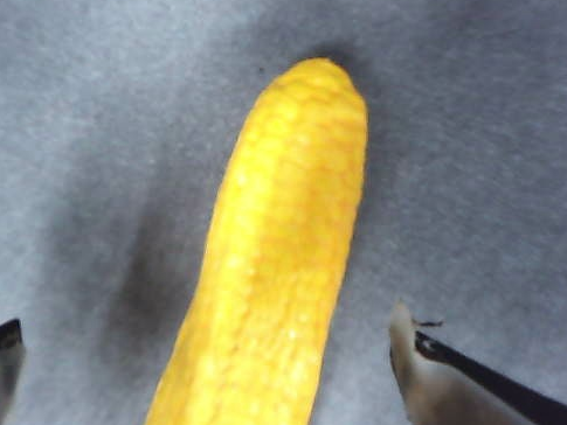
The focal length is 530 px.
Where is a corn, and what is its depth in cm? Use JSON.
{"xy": [285, 245], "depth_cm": 11.7}
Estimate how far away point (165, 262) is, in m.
0.153
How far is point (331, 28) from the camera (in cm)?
14.9
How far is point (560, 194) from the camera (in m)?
0.155
